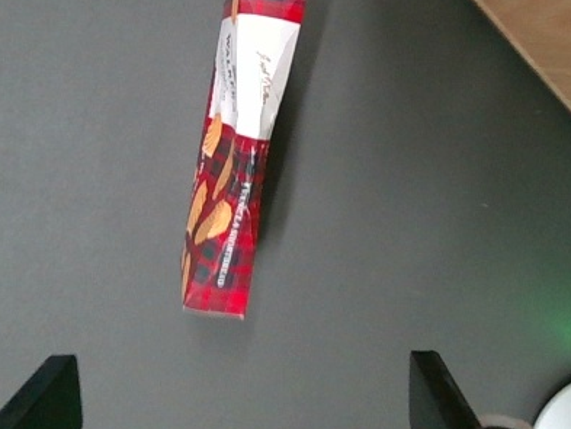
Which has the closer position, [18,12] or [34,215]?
[18,12]

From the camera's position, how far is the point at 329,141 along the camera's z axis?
457 mm

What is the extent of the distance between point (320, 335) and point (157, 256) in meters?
0.157

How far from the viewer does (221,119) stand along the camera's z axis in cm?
39.0

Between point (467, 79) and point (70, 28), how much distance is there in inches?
12.43

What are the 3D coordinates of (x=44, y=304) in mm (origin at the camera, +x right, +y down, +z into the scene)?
(-192, 71, 452)

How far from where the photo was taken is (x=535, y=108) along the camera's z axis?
0.479 meters

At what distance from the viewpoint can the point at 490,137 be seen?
47.9cm

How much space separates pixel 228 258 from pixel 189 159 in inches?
4.76

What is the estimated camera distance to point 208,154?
1.372 feet

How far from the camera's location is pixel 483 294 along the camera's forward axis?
0.516 metres

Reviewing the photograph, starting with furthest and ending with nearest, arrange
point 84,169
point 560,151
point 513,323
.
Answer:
point 513,323 → point 560,151 → point 84,169

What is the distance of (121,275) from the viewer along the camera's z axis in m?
0.457

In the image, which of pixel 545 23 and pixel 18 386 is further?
pixel 18 386

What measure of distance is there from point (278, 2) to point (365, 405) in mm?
367

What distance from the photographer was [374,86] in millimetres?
452

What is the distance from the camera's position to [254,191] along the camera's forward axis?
1.138 feet

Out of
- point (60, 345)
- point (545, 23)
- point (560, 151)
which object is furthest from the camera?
point (560, 151)

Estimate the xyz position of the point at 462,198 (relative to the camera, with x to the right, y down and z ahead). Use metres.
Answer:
(0.154, -0.014, 0.490)

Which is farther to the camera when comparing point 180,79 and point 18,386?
point 18,386

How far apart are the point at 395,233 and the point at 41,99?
0.998 ft

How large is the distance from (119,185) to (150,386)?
0.572 feet

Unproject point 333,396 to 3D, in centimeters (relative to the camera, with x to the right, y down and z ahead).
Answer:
(4.3, 16.2, 51.7)
